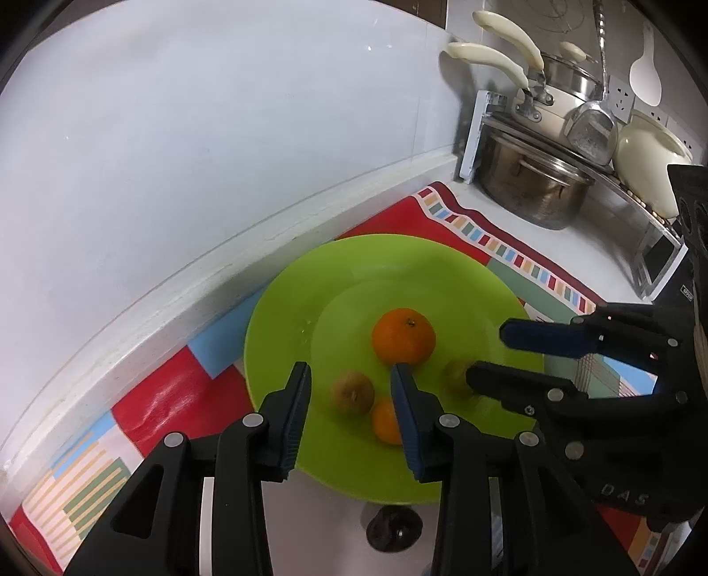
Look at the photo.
Query: Left or right: which way does the green plate seen at (318, 313) travel to reach the metal rack seen at (490, 113) in this shot?
Result: right
Query: The metal rack seen at (490, 113) doesn't move. Which direction in the frame, up or down, does the tan-yellow fruit seen at (352, 391) have to travel to reach it?
Result: up
Query: is the tan-yellow fruit seen at (352, 391) narrow enough for a gripper opening of 56 mm? Yes or no?
Result: yes
Query: To get to the tan-yellow fruit seen at (352, 391), must the metal rack seen at (490, 113) move right or left in the picture?
Result: left
Query: Okay, so there's the metal rack seen at (490, 113). Is the tan-yellow fruit seen at (352, 391) farther from the camera than that, or closer?
Result: closer
